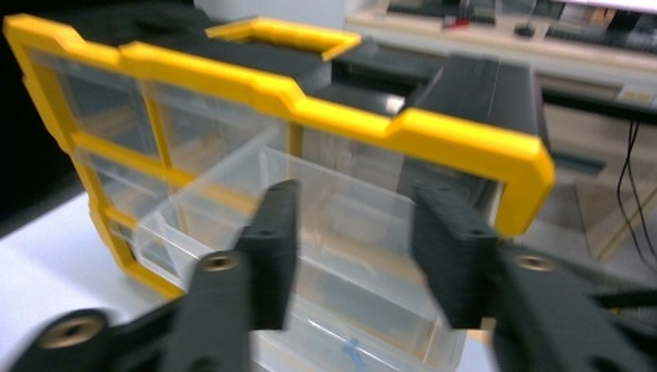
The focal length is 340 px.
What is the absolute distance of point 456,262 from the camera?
75 mm

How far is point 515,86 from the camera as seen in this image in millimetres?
206

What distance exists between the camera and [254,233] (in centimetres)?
7.7

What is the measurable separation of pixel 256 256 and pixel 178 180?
9.04 inches

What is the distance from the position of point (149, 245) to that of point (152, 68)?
0.142 meters

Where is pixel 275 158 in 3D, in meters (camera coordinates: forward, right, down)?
(0.176, -0.027, -0.015)

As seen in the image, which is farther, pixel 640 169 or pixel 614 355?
pixel 640 169

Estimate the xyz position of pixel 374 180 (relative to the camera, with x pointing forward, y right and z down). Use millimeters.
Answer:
(194, 27, -4)

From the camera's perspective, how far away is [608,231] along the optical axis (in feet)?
4.267

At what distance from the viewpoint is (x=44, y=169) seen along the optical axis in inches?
50.83

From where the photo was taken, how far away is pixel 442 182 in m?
0.174

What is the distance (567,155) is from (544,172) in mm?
1325

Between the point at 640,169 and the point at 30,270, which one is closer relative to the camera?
the point at 30,270

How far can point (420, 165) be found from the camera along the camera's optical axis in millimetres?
176

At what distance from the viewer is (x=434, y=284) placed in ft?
0.289

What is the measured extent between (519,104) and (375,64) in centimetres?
9.2

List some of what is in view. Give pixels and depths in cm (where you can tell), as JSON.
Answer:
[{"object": "clear drawer", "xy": [341, 225]}, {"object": "organizer", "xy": [465, 148], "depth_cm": 15.0}]

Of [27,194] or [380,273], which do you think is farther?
[27,194]
